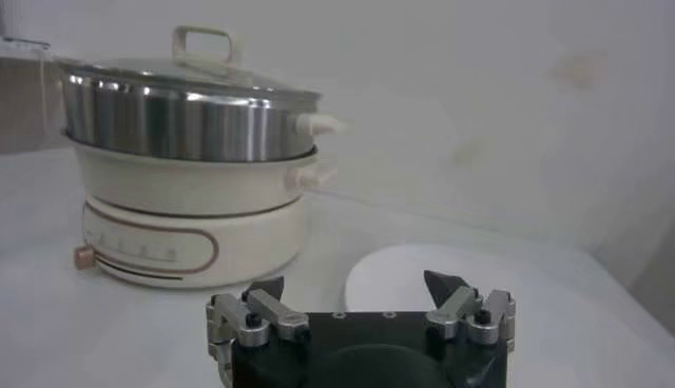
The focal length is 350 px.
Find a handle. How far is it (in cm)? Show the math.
Location: (184, 58)
Edges: (172, 44), (240, 46)
Apparent size = sqrt((240 - 172)**2 + (46 - 44)**2) = 68 px
True size ~ 7.7 cm
Depth = focal length * true size / apparent size = 350 * 7.7 / 68 = 39.6 cm
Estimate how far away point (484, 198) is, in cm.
68.8
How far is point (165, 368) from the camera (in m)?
0.288
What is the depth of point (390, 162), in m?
0.721
